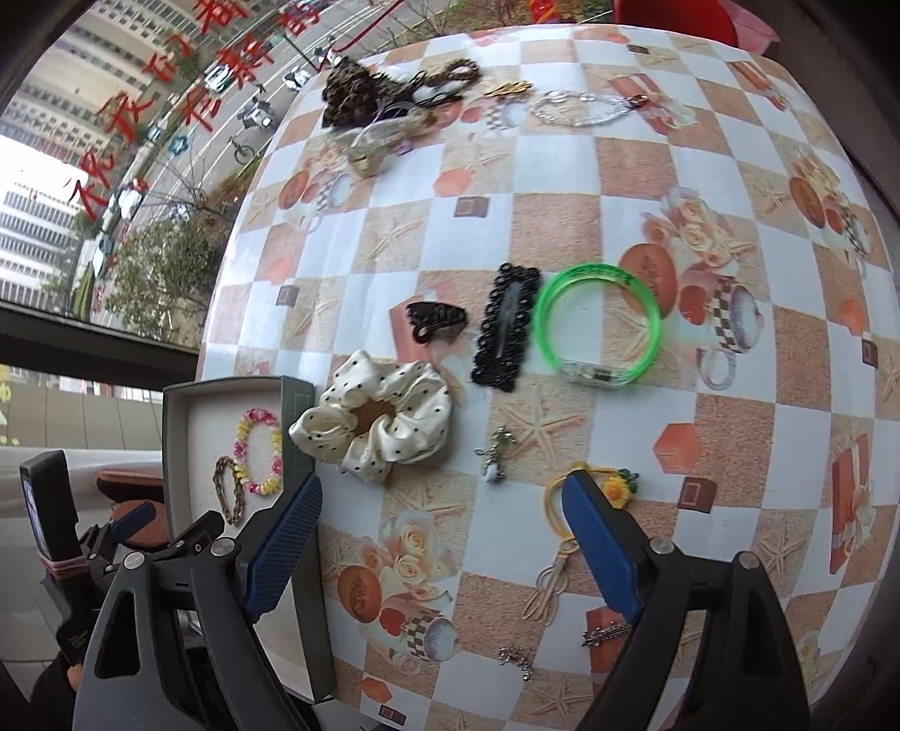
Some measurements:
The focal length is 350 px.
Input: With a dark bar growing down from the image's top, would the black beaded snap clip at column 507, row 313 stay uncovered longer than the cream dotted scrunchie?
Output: no
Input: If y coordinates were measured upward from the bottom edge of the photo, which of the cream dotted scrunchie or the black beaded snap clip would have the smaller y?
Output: the cream dotted scrunchie
